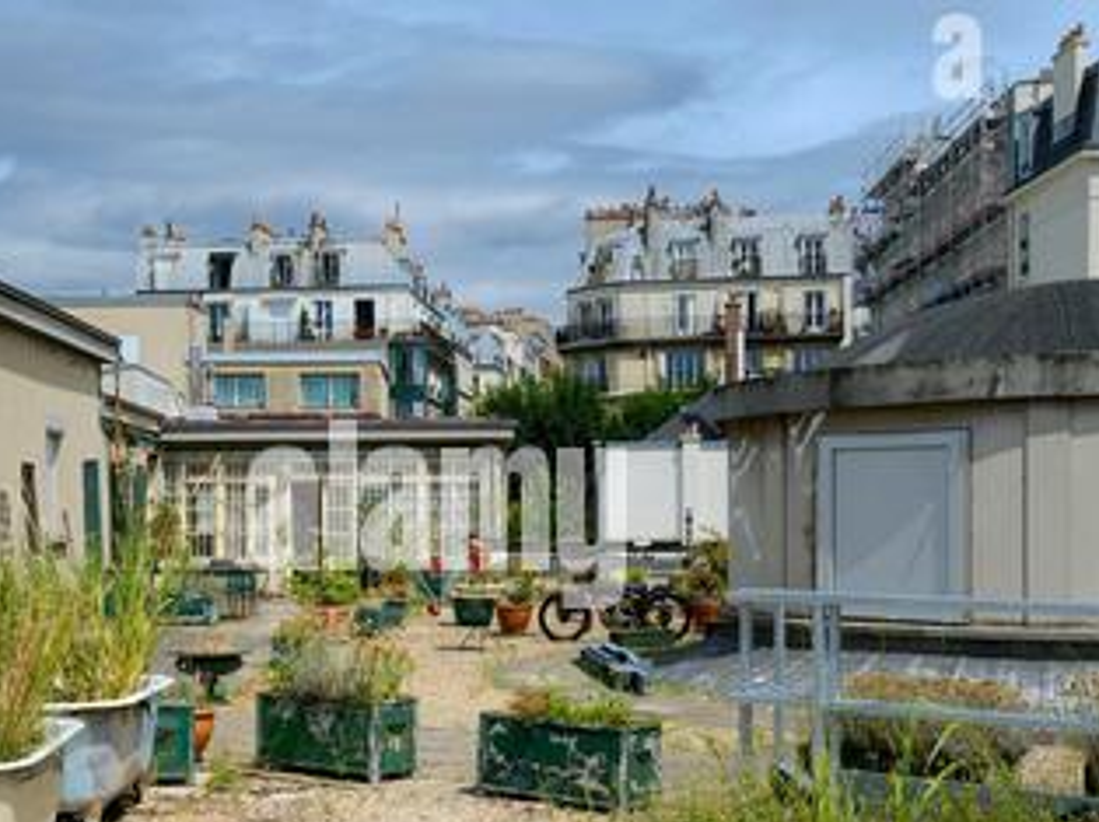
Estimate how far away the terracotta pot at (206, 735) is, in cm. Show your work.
Endpoints: (205, 708), (203, 762)
True size ≈ 31.1 cm
Apparent size = √((205 - 203)² + (762 - 708)²) = 54 px
Focal length ≈ 1650 px
Distance = focal length × true size / apparent size = 1650 × 31.1 / 54 = 950.3 cm
